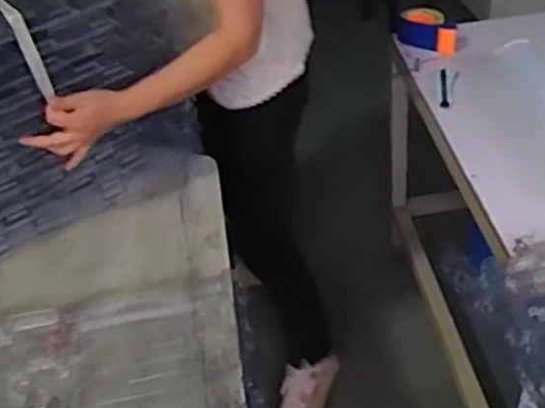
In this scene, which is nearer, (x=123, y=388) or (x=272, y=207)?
(x=123, y=388)

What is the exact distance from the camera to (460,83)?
1.320 m

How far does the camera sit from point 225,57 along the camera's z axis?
1.040m

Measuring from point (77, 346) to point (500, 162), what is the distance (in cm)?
74.2

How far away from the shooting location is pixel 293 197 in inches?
58.30

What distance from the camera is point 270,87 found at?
4.015 feet

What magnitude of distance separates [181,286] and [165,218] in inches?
6.10

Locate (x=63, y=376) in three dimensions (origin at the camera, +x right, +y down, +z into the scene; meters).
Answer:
(-0.257, 0.214, 0.857)

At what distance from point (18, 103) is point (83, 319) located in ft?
0.964

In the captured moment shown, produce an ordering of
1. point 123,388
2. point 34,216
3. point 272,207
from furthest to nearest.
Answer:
point 272,207, point 34,216, point 123,388

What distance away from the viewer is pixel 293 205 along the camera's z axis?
147.3cm

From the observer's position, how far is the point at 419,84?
1.328 metres

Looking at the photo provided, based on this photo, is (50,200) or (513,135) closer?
(50,200)

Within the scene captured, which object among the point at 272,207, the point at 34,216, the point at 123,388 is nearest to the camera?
the point at 123,388

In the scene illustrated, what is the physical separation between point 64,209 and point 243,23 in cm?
38.7

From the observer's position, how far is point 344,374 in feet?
4.888

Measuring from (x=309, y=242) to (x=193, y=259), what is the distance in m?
0.555

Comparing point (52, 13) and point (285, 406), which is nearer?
point (52, 13)

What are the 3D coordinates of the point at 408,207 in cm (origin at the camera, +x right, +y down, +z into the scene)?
(34.4, 1.1, 172.2)

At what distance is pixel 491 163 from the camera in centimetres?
116.8

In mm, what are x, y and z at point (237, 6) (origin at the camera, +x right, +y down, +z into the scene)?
(-49, -284, 1007)

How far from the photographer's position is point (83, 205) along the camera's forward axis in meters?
1.075

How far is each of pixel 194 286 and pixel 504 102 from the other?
2.295ft
